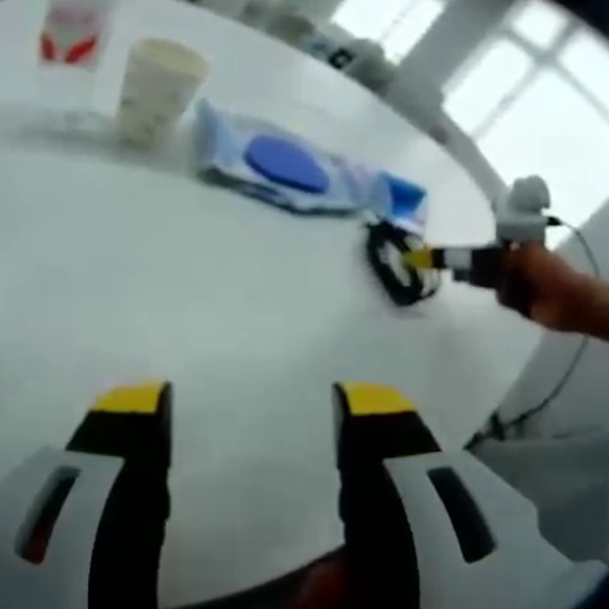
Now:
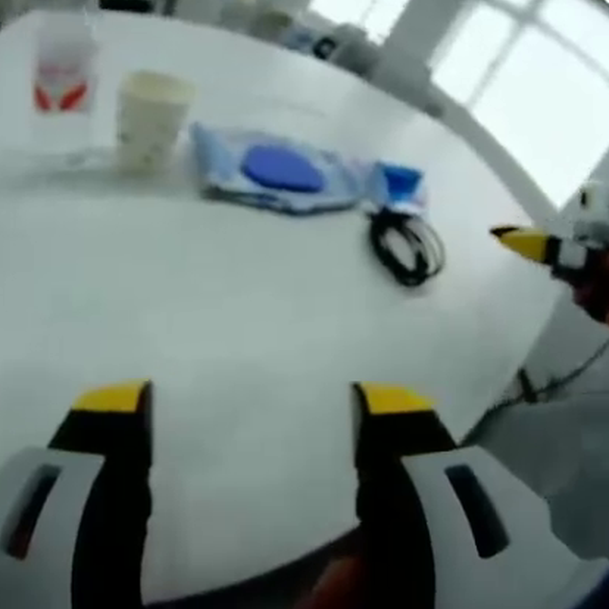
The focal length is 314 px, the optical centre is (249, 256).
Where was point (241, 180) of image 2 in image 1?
[244, 168]
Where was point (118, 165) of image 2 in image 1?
[118, 132]
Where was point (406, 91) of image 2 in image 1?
[415, 113]
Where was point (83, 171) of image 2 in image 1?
[78, 133]
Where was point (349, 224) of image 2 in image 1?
[349, 231]
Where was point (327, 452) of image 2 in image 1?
[303, 470]
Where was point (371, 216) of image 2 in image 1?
[371, 227]
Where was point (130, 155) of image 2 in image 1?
[131, 122]
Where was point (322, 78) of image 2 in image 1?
[334, 85]
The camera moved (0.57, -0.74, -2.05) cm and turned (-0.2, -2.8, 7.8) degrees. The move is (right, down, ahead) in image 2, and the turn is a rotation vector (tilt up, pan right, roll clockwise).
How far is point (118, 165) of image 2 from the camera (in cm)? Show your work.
Match in image 1: (118, 132)
Lens distortion: too large to triangulate
Depth by eye ≈ 26.3 cm
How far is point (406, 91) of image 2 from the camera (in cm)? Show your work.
Match in image 1: (415, 113)
Lens distortion: too large to triangulate
Depth by eye ≈ 133.3 cm
